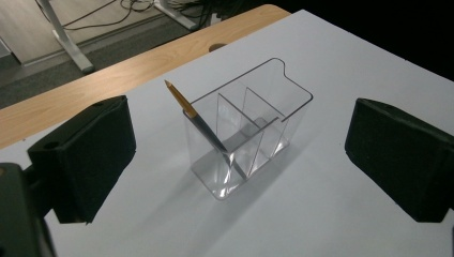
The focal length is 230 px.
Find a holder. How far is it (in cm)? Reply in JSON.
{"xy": [260, 129], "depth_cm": 19.4}
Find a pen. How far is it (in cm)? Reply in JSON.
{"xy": [196, 119], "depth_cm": 20.6}
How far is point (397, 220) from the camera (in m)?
0.26
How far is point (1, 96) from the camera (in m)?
1.19
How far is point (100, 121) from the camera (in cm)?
7.0
